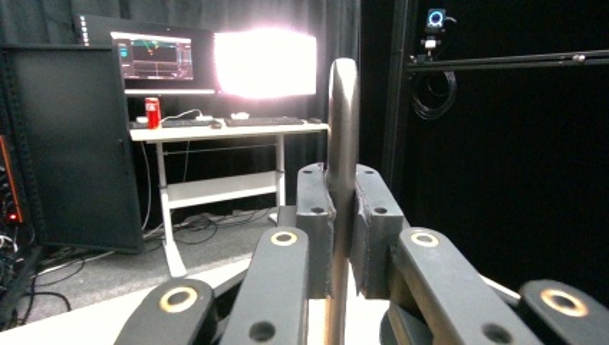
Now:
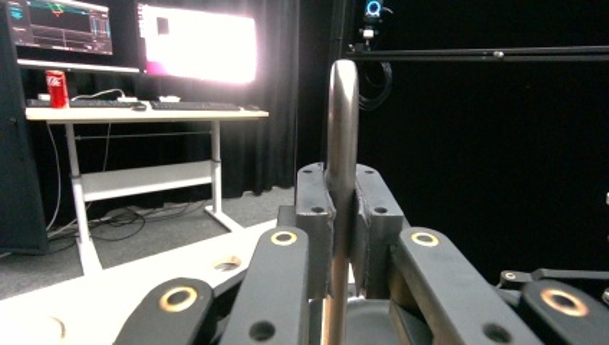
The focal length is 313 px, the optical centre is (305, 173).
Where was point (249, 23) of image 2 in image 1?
[311, 42]
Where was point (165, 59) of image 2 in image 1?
[235, 80]
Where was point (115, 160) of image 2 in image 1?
[194, 172]
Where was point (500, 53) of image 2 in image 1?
[581, 57]
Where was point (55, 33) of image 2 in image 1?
[150, 66]
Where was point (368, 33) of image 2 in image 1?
[430, 44]
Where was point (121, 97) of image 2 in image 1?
[199, 115]
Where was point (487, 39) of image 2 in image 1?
[565, 43]
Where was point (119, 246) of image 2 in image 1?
[197, 249]
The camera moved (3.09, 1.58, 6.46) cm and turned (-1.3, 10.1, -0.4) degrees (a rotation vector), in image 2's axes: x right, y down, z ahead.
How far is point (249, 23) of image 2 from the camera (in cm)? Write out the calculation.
Match in image 1: (311, 42)
Lens distortion: small
With the camera's turn undone = (311, 42) rotated by (1.3, -10.1, 0.4) degrees = (256, 32)
Disparity in y = 32 - 23 = 9 px, too small to triangulate
Depth ≈ 175.0 cm
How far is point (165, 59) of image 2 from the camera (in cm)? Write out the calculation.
Match in image 1: (235, 80)
Lens distortion: small
With the camera's turn undone = (235, 80) rotated by (1.3, -10.1, 0.4) degrees = (174, 66)
Disparity in x = 174 - 165 = 9 px, too small to triangulate
Depth ≈ 161.9 cm
